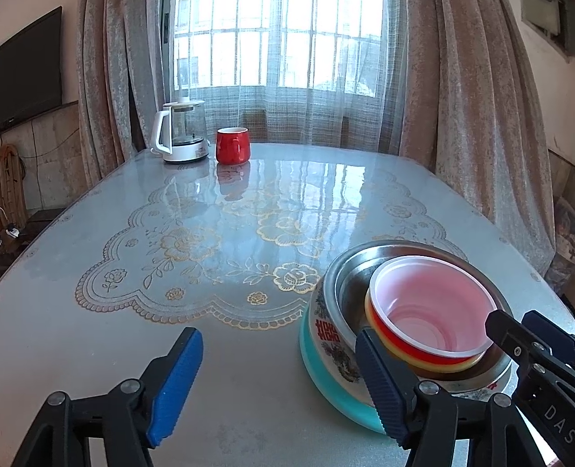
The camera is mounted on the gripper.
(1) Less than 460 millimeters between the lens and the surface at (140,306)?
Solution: yes
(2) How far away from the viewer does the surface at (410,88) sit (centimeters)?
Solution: 90.8
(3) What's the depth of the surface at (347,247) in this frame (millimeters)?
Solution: 388
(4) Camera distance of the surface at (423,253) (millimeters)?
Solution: 254
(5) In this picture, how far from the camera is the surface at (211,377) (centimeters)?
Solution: 20.3
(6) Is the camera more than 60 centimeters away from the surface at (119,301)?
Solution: no
